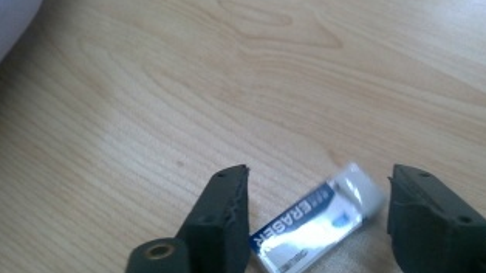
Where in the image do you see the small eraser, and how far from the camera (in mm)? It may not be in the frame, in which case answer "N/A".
314,221, 101 mm
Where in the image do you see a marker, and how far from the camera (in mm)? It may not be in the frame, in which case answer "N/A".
N/A
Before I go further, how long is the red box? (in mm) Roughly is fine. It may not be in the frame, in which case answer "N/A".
N/A
